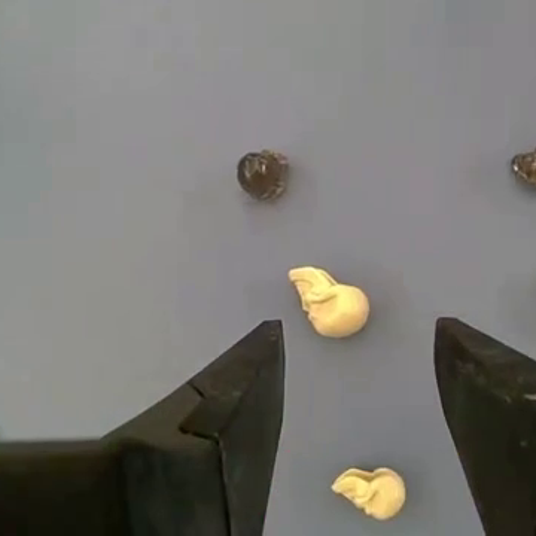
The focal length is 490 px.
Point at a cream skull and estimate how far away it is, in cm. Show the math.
Location: (332, 304)
Opposite edges: (295, 288), (363, 324)
Size in the image = sqrt((363 - 295)**2 + (324 - 288)**2) = 77 px
Actual size ~ 2.9 cm
Distance from the camera = focal length * actual size / size in the image = 490 * 2.9 / 77 = 18.5 cm
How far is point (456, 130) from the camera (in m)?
0.202
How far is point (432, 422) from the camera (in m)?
0.176
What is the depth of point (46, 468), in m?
0.036
